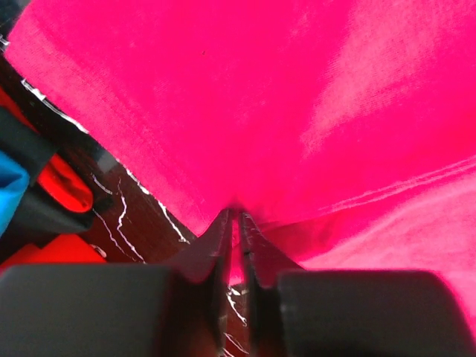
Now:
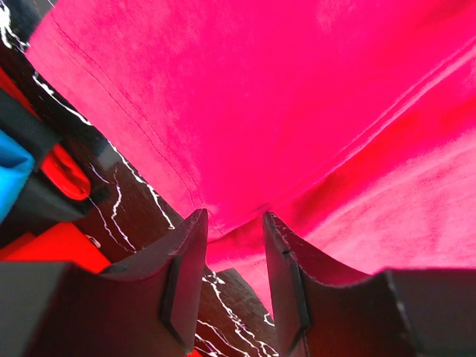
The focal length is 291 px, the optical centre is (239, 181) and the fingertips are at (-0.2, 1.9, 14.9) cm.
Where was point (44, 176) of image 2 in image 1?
[42, 190]
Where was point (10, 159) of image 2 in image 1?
[3, 176]
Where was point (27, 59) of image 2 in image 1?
[7, 59]
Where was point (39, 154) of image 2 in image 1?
[35, 168]
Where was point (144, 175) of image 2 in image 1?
[147, 186]
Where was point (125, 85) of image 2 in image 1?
[121, 89]
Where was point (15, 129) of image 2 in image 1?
[6, 142]
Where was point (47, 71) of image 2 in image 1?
[31, 72]
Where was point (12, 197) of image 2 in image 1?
[7, 217]
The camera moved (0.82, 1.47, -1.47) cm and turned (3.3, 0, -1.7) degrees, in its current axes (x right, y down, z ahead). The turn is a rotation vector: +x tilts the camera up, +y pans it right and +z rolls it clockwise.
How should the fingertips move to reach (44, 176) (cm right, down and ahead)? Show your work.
In image 1: (42, 190)
Lens distortion: small
With the camera's turn undone = (42, 190) rotated by (-3.3, 0, 1.7) degrees = (41, 201)
Disparity in y = 201 - 176 = 25 px
Pixels from centre = 201 - 181 = 20 px
Depth = (focal length * move down - pixels from centre * move ahead) / disparity = (291 * 1.47 - 20 * (-1.47)) / 25 = (427.77 - (-29.4)) / 25 = 457.17 / 25 = 18.3 cm
Right of the camera = (x - centre x) * depth / focal length = (44 - 239) * 18.3 / 291 = -12.3 cm
Down from the camera = (y - centre y) * depth / focal length = (176 - 181) * 18.3 / 291 = -0.3 cm
Offset = (right, down, depth) - fingertips = (-12.3, -0.3, 18.3) - (-0.2, 1.9, 14.9) = (-12.1, -2.2, 3.4) cm
Between the fingers? no
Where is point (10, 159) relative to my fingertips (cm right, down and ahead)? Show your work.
In image 1: (3, 176)
Lens distortion: small
With the camera's turn undone = (3, 176) rotated by (-3.3, 0, 1.7) degrees = (3, 186)
Disparity in y = 186 - 159 = 27 px
Pixels from centre = 186 - 181 = 5 px
Depth = (focal length * move down - pixels from centre * move ahead) / disparity = (291 * 1.47 - 5 * (-1.47)) / 27 = (427.77 - (-7.35)) / 27 = 435.12 / 27 = 16.1 cm
Right of the camera = (x - centre x) * depth / focal length = (10 - 239) * 16.1 / 291 = -12.7 cm
Down from the camera = (y - centre y) * depth / focal length = (159 - 181) * 16.1 / 291 = -1.2 cm
Offset = (right, down, depth) - fingertips = (-12.7, -1.2, 16.1) - (-0.2, 1.9, 14.9) = (-12.5, -3.1, 1.2) cm
Between the fingers? no
